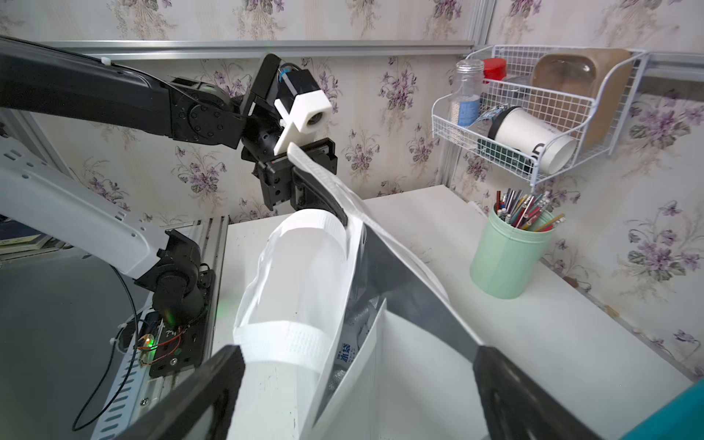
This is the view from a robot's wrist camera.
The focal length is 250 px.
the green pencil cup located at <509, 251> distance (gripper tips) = 44.1 centimeters
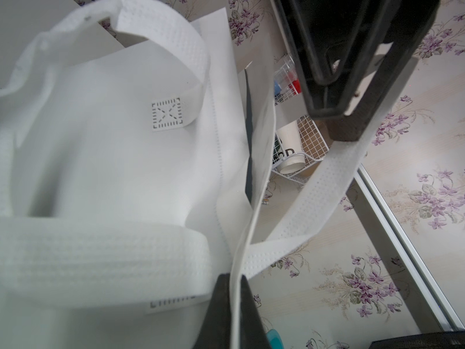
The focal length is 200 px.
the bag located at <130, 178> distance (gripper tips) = 8.1 centimeters
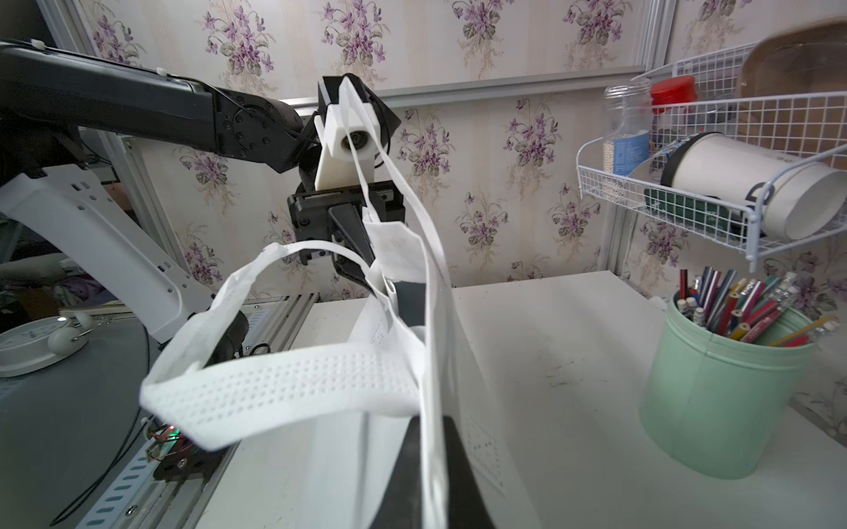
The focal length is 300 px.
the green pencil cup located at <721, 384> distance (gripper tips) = 33.0 centimeters
